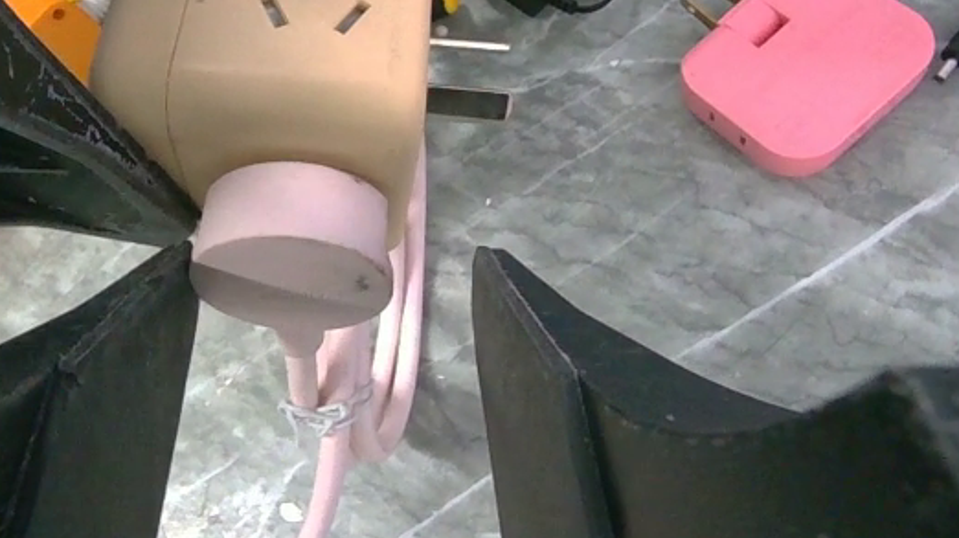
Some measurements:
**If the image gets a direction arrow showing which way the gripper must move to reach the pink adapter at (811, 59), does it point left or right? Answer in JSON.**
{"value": "right"}

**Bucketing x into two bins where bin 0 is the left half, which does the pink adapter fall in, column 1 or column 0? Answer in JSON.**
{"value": "column 1"}

